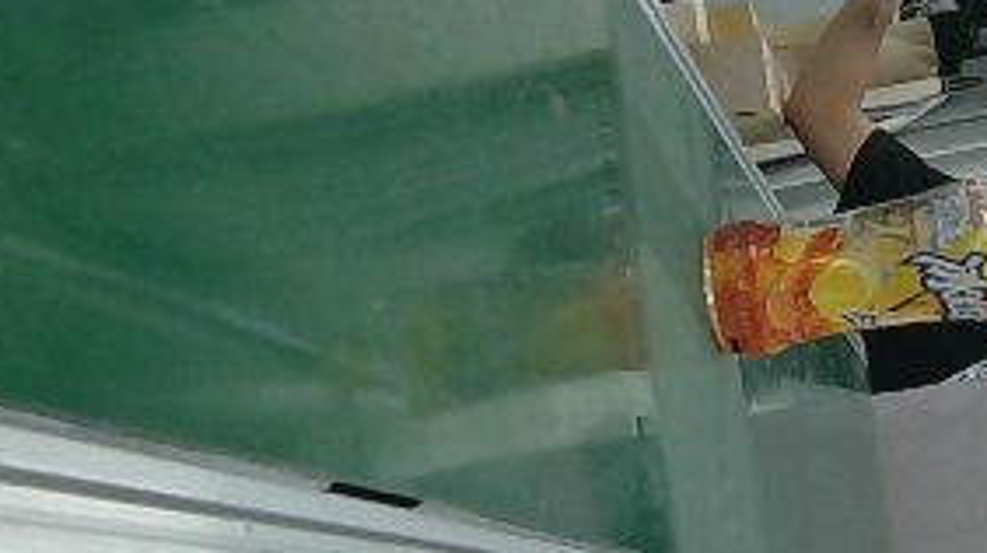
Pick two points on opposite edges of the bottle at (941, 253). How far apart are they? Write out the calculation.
True span ≈ 6.5 cm
Edges: (931, 191), (952, 319)
Span in pixels = √((952 − 931)² + (319 − 191)²) = 130 px
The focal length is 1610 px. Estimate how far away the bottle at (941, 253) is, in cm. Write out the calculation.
Distance = focal length × true span / span in pixels = 1610 × 6.5 / 130 = 80.5 cm
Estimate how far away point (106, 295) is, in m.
0.23
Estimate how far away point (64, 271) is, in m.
0.22
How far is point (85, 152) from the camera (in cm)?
23.0
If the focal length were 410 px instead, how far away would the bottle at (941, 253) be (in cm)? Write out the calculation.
Distance = focal length × true span / span in pixels = 410 × 6.5 / 130 = 20.5 cm
